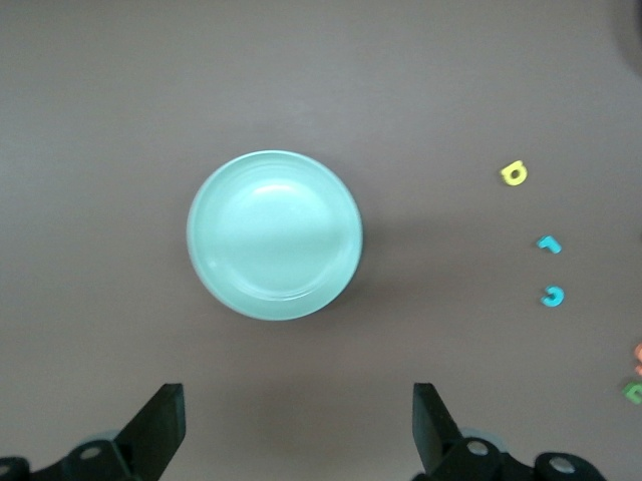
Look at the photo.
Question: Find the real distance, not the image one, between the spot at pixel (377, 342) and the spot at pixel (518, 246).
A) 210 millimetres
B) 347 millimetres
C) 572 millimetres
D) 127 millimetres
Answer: A) 210 millimetres

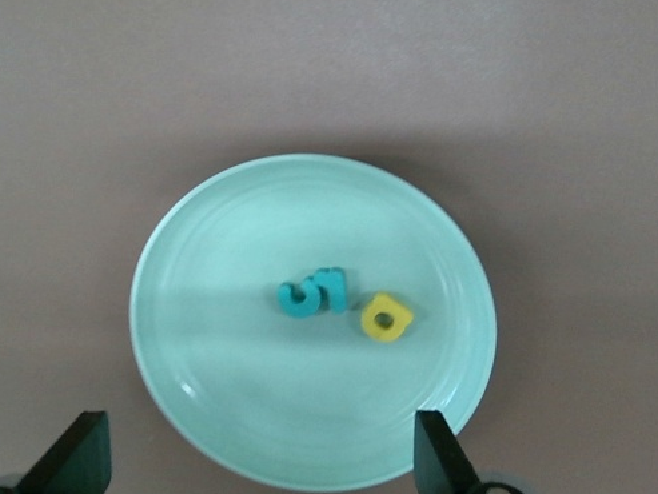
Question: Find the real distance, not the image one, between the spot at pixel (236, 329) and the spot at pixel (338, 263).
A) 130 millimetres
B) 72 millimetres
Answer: B) 72 millimetres

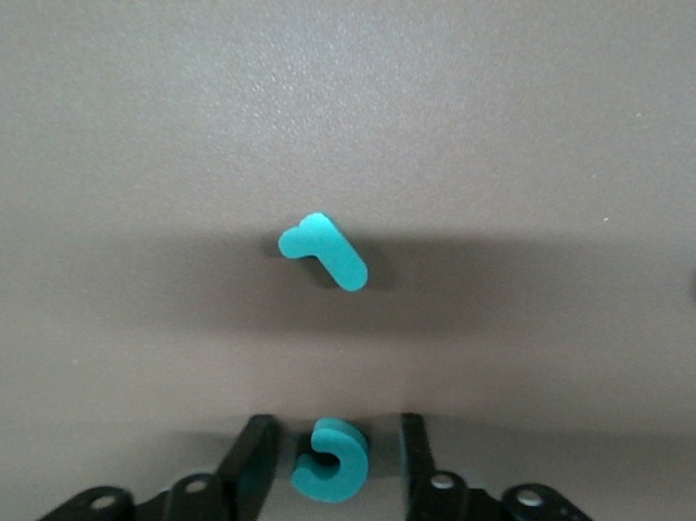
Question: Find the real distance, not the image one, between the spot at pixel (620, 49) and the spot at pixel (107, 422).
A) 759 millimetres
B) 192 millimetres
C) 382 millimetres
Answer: B) 192 millimetres

